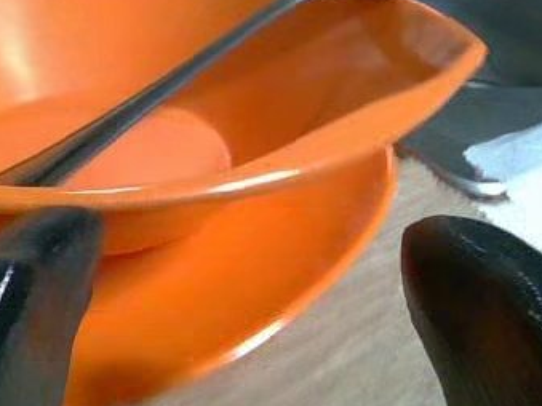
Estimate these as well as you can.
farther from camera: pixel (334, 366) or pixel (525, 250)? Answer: Pixel (334, 366).
